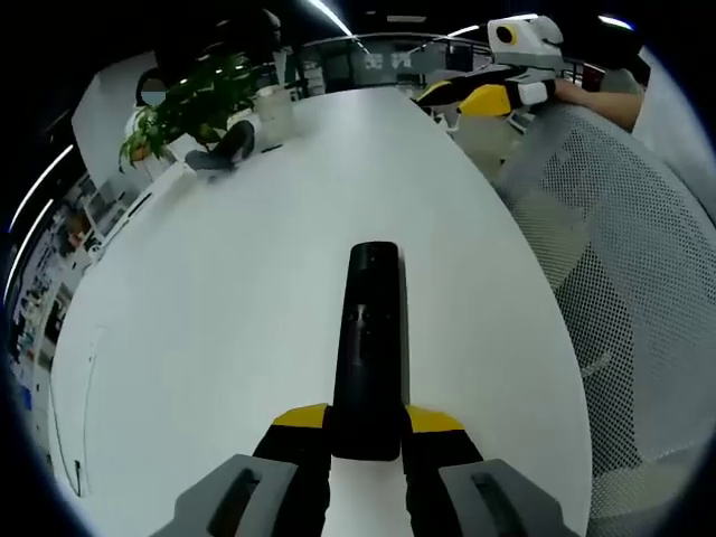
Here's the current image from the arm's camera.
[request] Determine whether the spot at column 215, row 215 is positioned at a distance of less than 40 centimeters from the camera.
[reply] Yes.
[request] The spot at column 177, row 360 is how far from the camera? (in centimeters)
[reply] 15.2 centimeters.
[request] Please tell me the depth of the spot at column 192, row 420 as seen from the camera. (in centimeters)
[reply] 12.2 centimeters.
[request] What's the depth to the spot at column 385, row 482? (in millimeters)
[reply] 100 millimeters.
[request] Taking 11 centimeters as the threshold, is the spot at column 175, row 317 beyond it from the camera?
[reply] Yes.
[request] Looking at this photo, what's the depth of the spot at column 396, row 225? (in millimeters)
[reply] 216 millimeters.
